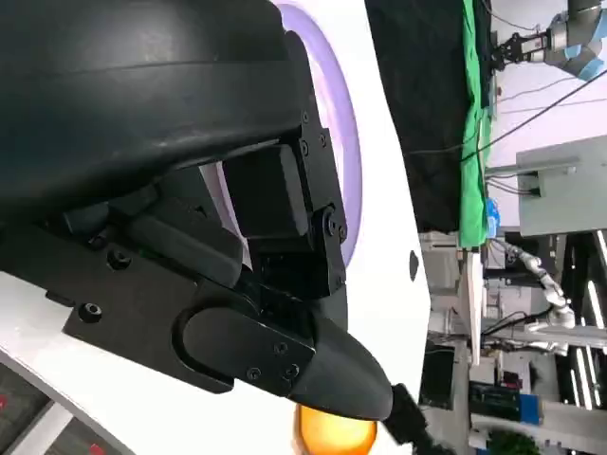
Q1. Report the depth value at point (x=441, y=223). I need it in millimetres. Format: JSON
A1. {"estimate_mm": 1072}

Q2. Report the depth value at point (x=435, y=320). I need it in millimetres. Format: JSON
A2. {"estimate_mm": 2466}

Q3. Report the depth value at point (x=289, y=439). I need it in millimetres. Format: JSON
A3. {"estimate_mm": 274}

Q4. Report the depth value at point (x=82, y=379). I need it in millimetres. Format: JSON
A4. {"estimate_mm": 140}

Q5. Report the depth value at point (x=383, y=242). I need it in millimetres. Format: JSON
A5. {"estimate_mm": 512}

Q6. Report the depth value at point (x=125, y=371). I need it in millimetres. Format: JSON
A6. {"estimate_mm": 157}

